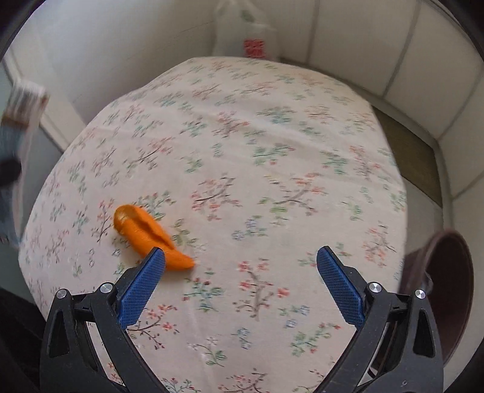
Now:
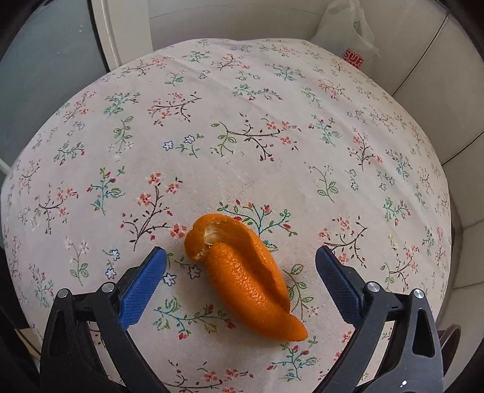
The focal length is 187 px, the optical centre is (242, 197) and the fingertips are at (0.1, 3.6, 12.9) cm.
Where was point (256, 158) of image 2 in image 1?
[147, 170]
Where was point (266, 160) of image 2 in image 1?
[153, 168]
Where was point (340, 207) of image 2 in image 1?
[206, 173]
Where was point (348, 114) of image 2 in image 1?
[216, 104]
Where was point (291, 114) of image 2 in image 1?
[168, 130]
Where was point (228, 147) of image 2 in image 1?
[132, 171]
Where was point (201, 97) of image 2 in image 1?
[116, 148]
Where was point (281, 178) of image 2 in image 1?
[162, 175]
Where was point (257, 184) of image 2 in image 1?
[149, 184]
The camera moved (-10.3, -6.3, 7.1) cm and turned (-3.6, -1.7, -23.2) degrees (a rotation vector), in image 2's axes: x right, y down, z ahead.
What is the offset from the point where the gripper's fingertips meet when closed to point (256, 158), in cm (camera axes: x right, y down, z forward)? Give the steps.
Same point in image 1: (147, 170)
Lens distortion: too large to triangulate
Estimated depth ≈ 14.9 cm
Right of the camera = (x - centre x) × depth / focal length = (256 - 242) × 14.9 / 187 = 1.1 cm
Down from the camera = (y - centre y) × depth / focal length = (158 - 197) × 14.9 / 187 = -3.1 cm
From the fingertips = (right, down, depth) - fingertips = (1.1, -3.1, 14.9) - (0.1, 3.6, 12.9) = (1.0, -6.7, 2.0) cm
If I closed now, would that point be between the fingertips? no
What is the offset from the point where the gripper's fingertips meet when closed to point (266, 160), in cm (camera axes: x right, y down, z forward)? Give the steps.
Same point in image 1: (153, 168)
Lens distortion: too large to triangulate
Estimated depth ≈ 15.0 cm
Right of the camera = (x - centre x) × depth / focal length = (266 - 242) × 15.0 / 187 = 1.9 cm
Down from the camera = (y - centre y) × depth / focal length = (160 - 197) × 15.0 / 187 = -3.0 cm
From the fingertips = (right, down, depth) - fingertips = (1.9, -3.0, 15.0) - (0.1, 3.6, 12.9) = (1.8, -6.6, 2.1) cm
If I closed now, would that point be between the fingertips? no
